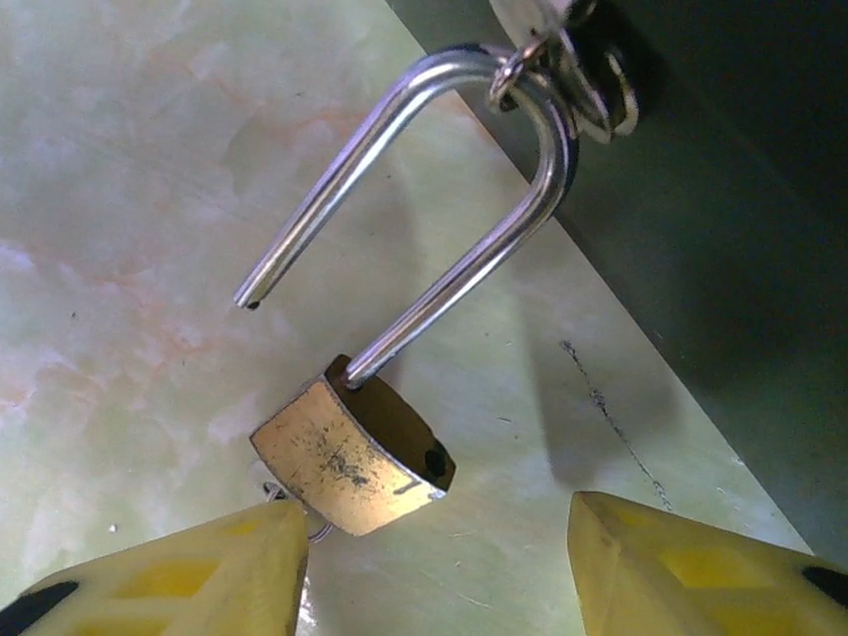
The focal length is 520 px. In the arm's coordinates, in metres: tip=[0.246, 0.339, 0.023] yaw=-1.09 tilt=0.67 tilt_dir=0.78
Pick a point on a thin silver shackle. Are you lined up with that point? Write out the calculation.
Thin silver shackle: pixel (467, 65)
Going straight down, the gripper lands at: (450, 510)
Error right in the picture ≈ 0.015 m
Error up in the picture ≈ 0.059 m
Picture right, in the arm's axes = (cos(yaw), sin(yaw)) = (cos(-1.09), sin(-1.09)) = (0.462, -0.887)
Picture up, in the arm's axes = (-sin(yaw), cos(yaw)) = (0.887, 0.462)
Move = error right × picture right + error up × picture up = 0.015 × (0.462, -0.887) + 0.059 × (0.887, 0.462) = (0.059, 0.014) m
Goal = tip + move = (0.246, 0.339) + (0.059, 0.014) = (0.305, 0.353) m
Length of the move = √(0.059² + 0.014²) = 0.061 m
Lined up (within 0.02 m)? 0.061 ≥ 0.02, so no
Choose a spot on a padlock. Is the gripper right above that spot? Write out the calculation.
Padlock: pixel (346, 447)
Going straight down, the gripper lands at: (450, 510)
Error right in the picture ≈ -0.012 m
Error up in the picture ≈ 0.014 m
Picture right, in the arm's axes = (cos(yaw), sin(yaw)) = (cos(-1.09), sin(-1.09)) = (0.462, -0.887)
Picture up, in the arm's axes = (-sin(yaw), cos(yaw)) = (0.887, 0.462)
Move = error right × picture right + error up × picture up = -0.012 × (0.462, -0.887) + 0.014 × (0.887, 0.462) = (0.007, 0.017) m
Goal = tip + move = (0.246, 0.339) + (0.007, 0.017) = (0.253, 0.356) m
Length of the move = √(0.007² + 0.017²) = 0.018 m
Lined up (within 0.02 m)? 0.018 < 0.02, so yes
